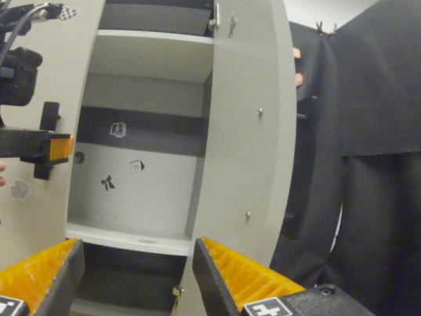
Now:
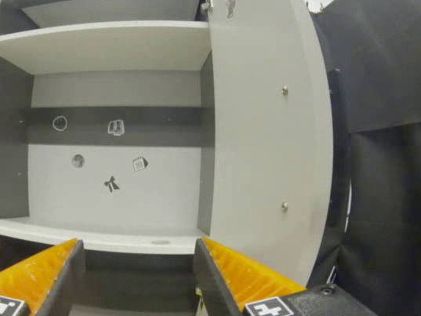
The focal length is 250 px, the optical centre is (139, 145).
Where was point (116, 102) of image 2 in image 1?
[120, 106]
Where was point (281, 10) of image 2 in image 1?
[269, 35]
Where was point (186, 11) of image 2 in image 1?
[197, 25]
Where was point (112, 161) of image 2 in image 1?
[111, 161]
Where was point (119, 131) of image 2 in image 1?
[121, 133]
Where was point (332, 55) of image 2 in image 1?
[340, 77]
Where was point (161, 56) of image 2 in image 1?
[167, 65]
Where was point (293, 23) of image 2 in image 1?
[275, 49]
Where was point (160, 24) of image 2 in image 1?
[167, 37]
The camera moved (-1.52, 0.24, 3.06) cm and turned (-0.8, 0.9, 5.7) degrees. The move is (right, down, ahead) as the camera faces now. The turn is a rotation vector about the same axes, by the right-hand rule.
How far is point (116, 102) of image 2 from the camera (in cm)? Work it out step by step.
Same point in image 1: (120, 106)
Lens distortion: too large to triangulate
Depth by eye ≈ 70.2 cm
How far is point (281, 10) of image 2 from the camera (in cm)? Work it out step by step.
Same point in image 1: (269, 35)
Lens distortion: too large to triangulate
Depth by eye ≈ 15.1 cm
